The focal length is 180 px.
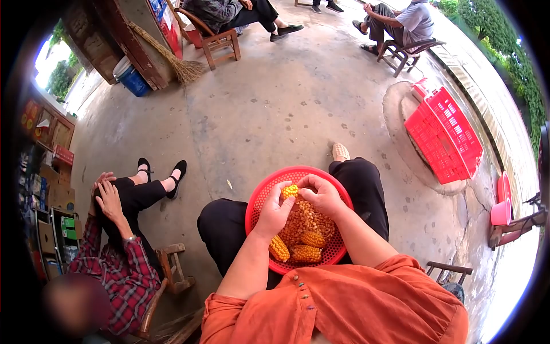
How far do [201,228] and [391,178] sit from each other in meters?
1.06

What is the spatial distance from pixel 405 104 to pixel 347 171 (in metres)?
1.14

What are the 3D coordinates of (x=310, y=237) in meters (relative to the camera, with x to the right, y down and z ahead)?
(0.072, 0.197, 0.466)

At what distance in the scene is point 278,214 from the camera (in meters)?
0.40

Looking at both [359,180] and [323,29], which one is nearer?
[359,180]

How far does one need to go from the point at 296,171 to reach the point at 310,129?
62.7 cm

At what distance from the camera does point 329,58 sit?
134.9 cm

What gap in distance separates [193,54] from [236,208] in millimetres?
1819

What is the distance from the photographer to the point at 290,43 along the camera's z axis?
139.5 cm

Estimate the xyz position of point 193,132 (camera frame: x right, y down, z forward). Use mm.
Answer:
(-606, -230, 1046)

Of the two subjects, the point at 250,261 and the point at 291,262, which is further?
the point at 291,262

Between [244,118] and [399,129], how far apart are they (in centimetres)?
112.2

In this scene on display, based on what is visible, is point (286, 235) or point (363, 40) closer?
point (286, 235)

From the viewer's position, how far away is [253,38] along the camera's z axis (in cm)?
145.2

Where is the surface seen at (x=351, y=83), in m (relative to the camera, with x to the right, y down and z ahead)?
(0.533, -0.668, 1.226)

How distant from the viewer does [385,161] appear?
1010mm

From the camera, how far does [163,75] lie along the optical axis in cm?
110.2

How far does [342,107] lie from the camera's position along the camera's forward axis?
1130 mm

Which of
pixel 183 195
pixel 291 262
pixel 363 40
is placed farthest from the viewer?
pixel 363 40

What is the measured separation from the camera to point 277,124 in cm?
105.9

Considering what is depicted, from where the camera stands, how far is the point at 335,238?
19.24 inches

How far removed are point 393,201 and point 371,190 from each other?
2.242ft

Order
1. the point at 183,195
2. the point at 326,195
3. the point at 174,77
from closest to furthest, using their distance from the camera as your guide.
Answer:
the point at 326,195
the point at 183,195
the point at 174,77
